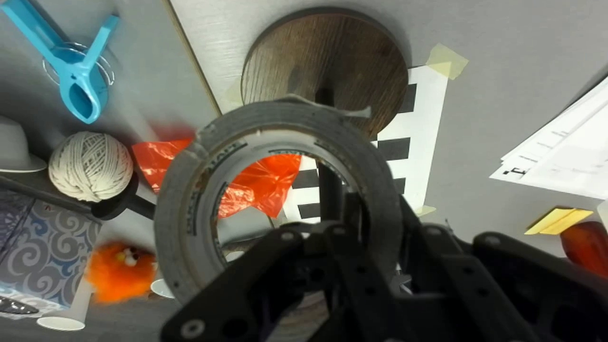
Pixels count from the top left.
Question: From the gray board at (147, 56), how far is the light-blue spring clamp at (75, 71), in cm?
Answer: 6 cm.

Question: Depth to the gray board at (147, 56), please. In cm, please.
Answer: 33 cm.

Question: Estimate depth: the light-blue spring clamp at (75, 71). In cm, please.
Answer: 32 cm.

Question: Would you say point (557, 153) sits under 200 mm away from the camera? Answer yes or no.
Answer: No.

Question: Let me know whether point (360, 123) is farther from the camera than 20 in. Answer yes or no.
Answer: No.

